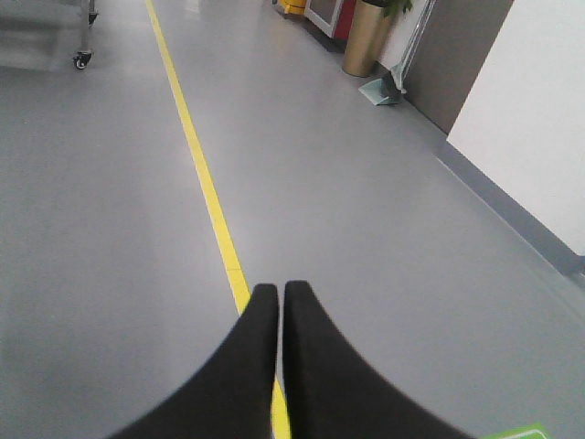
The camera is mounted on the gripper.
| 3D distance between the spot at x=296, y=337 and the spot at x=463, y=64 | 3040 millimeters. |
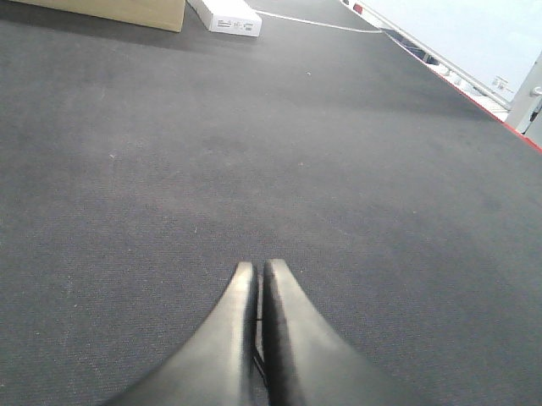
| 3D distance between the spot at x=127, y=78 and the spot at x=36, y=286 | 468 millimeters. |
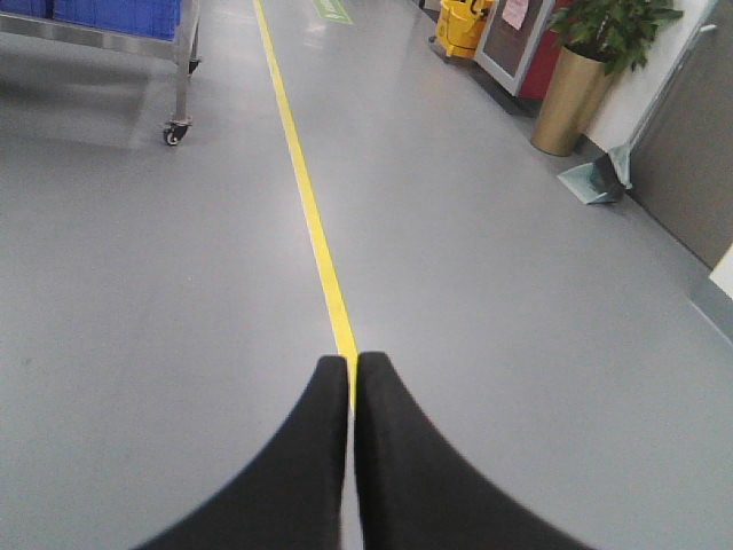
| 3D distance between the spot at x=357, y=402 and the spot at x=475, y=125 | 3275 millimeters. |
